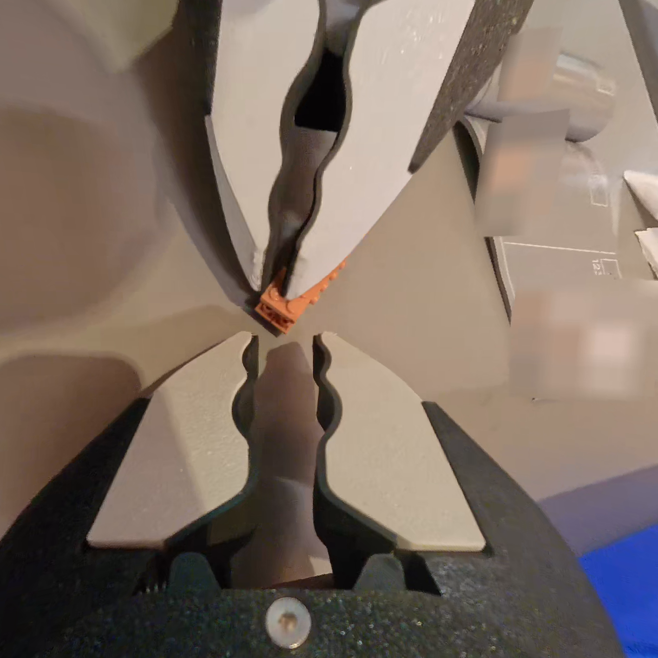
measured distance the spot at (648, 514) to the orange-brown studded toy plate near (275, 306): 0.250 m
depth to the spot at (155, 205): 0.155 m
closest between the spot at (292, 5) and the orange-brown studded toy plate near (275, 306): the spot at (292, 5)
the spot at (648, 514) z-depth: 0.230 m
the spot at (455, 228) depth: 0.239 m
